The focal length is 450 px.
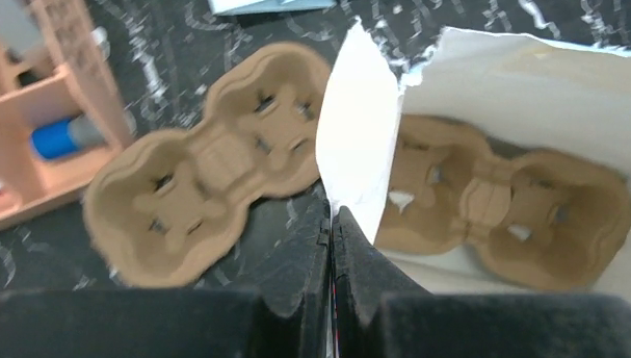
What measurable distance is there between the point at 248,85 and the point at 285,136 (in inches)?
2.21

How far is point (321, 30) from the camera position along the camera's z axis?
39.5 cm

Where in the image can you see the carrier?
[498,203]

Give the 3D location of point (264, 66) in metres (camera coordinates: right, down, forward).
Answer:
(-0.038, -0.086, 0.342)

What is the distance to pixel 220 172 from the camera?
0.339 meters

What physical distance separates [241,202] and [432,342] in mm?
315

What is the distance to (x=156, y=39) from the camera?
39.2cm

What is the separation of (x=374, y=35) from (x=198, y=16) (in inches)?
6.18

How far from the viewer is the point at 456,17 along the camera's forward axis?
39.9 cm

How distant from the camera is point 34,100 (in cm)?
31.3

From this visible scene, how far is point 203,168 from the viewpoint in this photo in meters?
0.343

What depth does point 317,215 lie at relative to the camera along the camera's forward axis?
12.9 cm

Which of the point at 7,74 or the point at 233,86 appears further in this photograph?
the point at 7,74

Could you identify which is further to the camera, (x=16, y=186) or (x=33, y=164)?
(x=33, y=164)

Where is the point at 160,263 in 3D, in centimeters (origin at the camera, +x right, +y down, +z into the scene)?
(-11.4, 6.3, 34.1)

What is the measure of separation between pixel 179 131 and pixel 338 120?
22.5cm

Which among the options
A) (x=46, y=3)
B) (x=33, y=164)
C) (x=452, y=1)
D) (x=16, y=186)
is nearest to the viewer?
(x=46, y=3)

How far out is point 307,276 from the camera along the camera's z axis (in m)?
0.086
